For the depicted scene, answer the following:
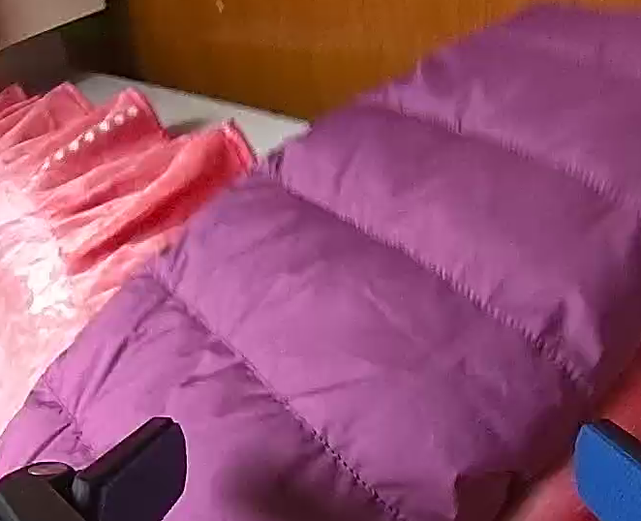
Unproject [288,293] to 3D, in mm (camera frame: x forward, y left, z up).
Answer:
(210, 10, -10)

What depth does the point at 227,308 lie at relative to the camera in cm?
22.0

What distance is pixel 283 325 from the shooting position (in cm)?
20.5

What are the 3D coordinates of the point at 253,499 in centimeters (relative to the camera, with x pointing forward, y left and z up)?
(17.5, 1.8, -6.0)

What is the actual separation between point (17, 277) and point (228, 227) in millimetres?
273

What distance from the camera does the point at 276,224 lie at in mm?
232

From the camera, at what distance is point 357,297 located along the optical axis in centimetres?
19.9

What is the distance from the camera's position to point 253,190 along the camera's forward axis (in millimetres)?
250

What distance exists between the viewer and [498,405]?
0.561ft

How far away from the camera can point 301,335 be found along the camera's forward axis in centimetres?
20.0

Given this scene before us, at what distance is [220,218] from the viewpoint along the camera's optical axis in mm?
245

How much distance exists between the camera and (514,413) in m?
0.17

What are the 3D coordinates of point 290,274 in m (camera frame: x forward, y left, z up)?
(0.214, 0.009, -0.004)
